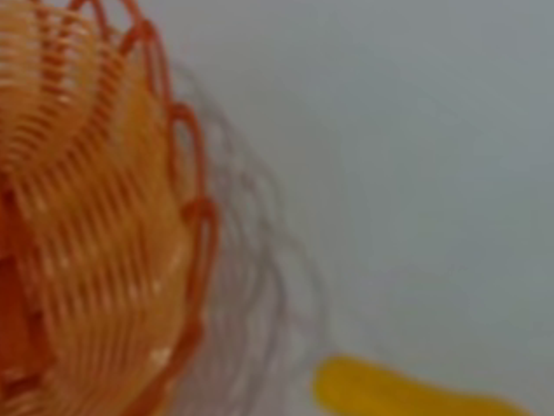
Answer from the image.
Question: For this image, determine the depth of pixel (205, 256). I need it in centimeters.
Answer: Around 26.0 centimetres

Question: Find the real distance, not the image one, between pixel (474, 215) and pixel (297, 81). I need it in centimeters.
Answer: Around 7.6 centimetres

Question: is pixel (369, 315) behind pixel (297, 81) depth-wise
Answer: No

Question: How far into the scene is pixel (135, 367), counting from the camera, in centimeters?
Answer: Around 25.0 centimetres

Question: Pixel (474, 215) closer than 66 centimetres to the lens?
Answer: Yes

